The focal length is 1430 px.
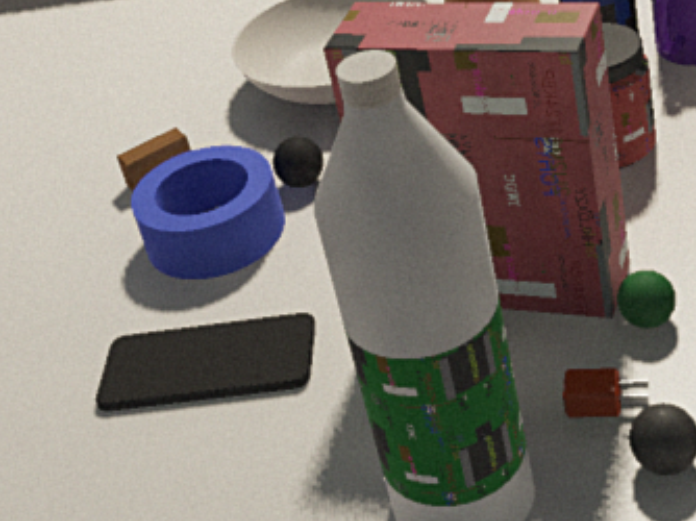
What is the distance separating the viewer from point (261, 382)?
1.00m

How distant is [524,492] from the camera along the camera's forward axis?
33.85 inches

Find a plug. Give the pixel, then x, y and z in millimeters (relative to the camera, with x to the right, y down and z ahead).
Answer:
[599, 392], at (159, 83, 909)

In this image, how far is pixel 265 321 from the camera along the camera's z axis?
105.1cm

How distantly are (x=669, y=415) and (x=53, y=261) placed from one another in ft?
1.81

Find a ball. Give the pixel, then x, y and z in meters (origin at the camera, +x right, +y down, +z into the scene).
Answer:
(647,299), at (0.198, 0.026, 0.949)

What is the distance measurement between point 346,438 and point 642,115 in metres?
0.35

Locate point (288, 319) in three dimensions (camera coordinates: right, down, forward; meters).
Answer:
(-0.043, 0.043, 1.048)

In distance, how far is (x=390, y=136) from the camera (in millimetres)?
710

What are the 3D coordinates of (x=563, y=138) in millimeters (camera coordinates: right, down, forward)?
(137, -77, 905)

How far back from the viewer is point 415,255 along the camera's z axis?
72.4 centimetres

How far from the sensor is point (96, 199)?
1243 millimetres

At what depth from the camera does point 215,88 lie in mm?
1354

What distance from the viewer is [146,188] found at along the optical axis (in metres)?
1.15

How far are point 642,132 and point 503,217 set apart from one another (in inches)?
7.92
